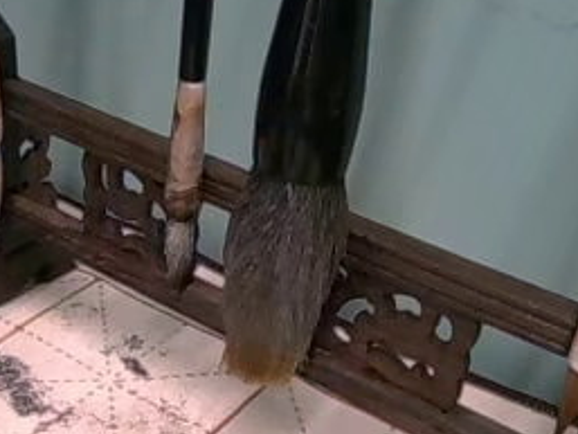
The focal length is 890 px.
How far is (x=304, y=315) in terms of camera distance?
237 mm

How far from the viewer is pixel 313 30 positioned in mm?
205

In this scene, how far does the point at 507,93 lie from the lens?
13.12 inches

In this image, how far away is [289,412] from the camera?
331 millimetres

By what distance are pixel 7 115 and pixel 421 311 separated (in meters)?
0.16

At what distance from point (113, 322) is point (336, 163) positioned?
176 mm

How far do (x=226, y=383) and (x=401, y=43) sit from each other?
145mm

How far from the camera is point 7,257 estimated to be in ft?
1.17

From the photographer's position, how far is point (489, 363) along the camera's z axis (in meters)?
0.37

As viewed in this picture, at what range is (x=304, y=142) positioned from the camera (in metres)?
0.22

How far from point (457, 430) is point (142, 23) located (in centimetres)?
23.2

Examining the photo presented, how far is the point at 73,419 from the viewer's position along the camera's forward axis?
311 mm

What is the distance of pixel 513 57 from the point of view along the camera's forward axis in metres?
0.33

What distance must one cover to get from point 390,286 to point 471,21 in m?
0.13

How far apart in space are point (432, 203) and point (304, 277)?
14.4 cm

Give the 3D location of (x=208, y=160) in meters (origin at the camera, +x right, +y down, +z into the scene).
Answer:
(-0.025, -0.017, 0.268)

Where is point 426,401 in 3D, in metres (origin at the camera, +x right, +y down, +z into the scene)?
(0.039, 0.053, 0.256)

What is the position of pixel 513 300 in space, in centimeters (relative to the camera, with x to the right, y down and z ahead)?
(5.5, 2.1, 22.7)
